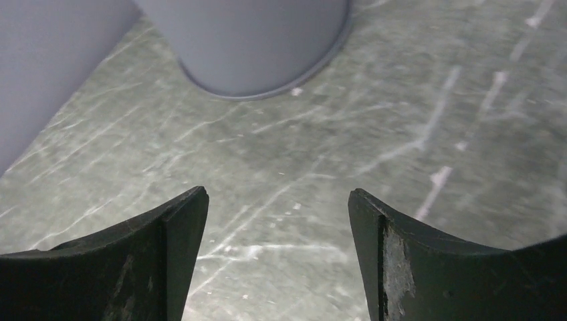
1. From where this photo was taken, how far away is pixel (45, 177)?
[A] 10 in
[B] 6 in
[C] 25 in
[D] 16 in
[D] 16 in
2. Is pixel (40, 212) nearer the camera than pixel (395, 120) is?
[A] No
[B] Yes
[A] No
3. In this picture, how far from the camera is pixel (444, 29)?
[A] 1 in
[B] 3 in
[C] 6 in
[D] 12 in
[D] 12 in
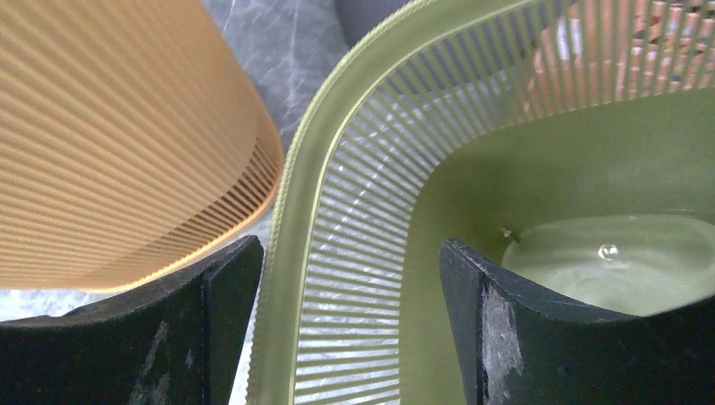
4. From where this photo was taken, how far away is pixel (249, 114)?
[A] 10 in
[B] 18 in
[A] 10 in
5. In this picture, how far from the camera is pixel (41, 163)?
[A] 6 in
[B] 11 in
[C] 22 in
[A] 6 in
